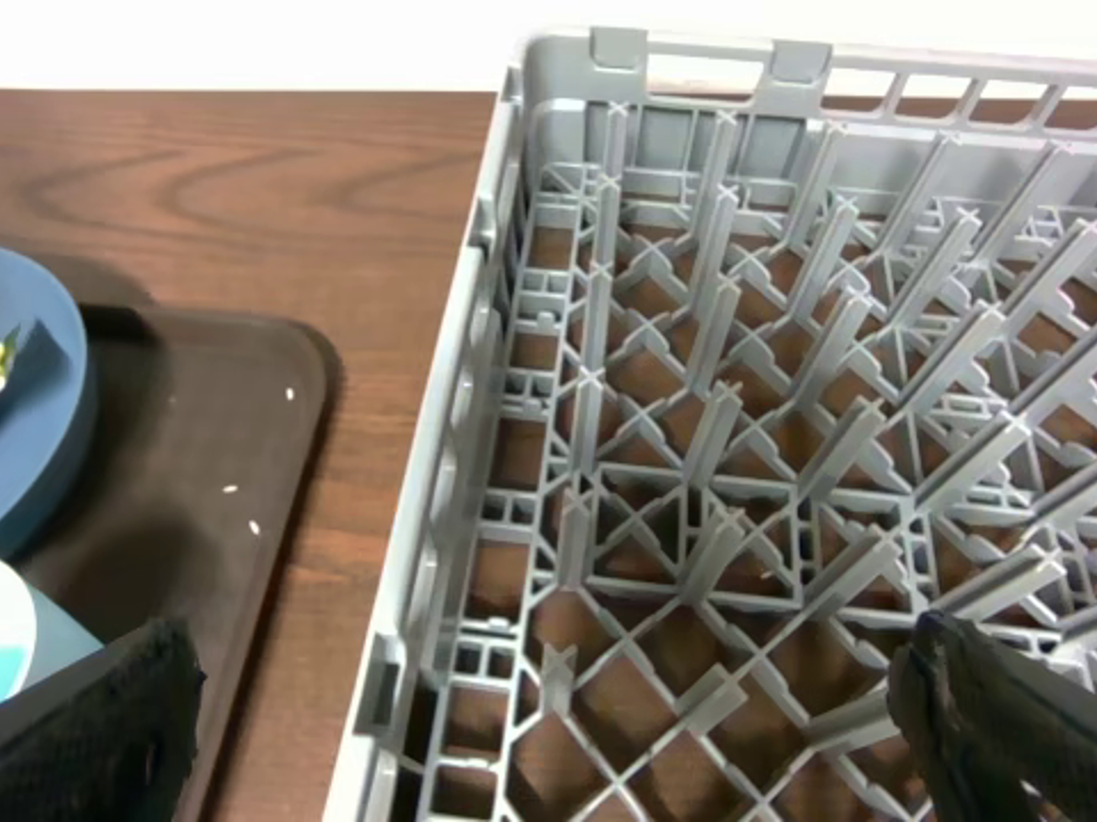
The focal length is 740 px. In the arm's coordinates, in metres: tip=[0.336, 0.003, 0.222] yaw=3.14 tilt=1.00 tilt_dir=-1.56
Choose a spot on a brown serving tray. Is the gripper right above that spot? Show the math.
Brown serving tray: pixel (161, 544)
Going straight down, the gripper lands at: (549, 817)
Gap right in the image: about -0.181 m
Gap up in the image: about 0.111 m
Image right, in the arm's axes = (cos(yaw), sin(yaw)) = (cos(3.14), sin(3.14)) = (-1.000, 0.002)
Image up, in the arm's axes = (-sin(yaw), cos(yaw)) = (-0.002, -1.000)
Move = gap right * image right + gap up * image up = -0.181 * (-1.000, 0.002) + 0.111 * (-0.002, -1.000) = (0.181, -0.111) m
Goal = tip + move = (0.336, 0.003) + (0.181, -0.111) = (0.517, -0.108) m
Length of the move = sqrt(0.181^2 + (-0.111)^2) = 0.212 m
Lined up (within 0.02 m)? 0.212 >= 0.02, so no
